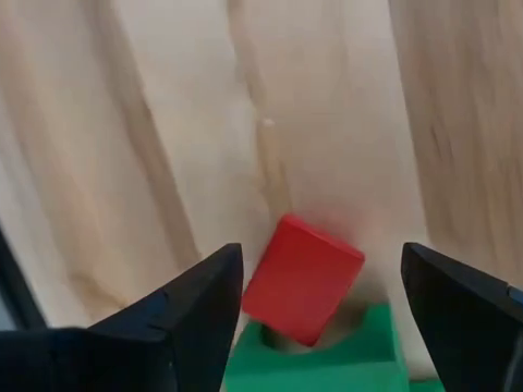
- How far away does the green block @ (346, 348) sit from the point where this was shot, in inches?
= 4.8
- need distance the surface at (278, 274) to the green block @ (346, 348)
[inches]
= 1.4
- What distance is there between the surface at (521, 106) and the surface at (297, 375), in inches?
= 4.5
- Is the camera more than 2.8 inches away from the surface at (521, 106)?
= Yes
